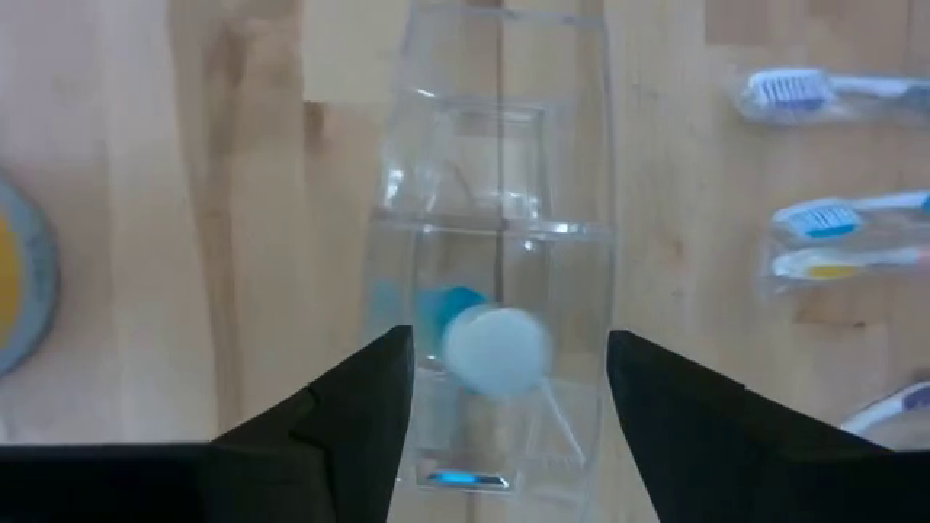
<question>How far does the hand have to reach forward to get level with the toothbrush at (815,263)? Roughly is fine. Say it as you would aloud.</question>
<answer>nine centimetres</answer>
<question>To center the gripper on the toothbrush at (815,263), go left or right?</question>
<answer>right</answer>
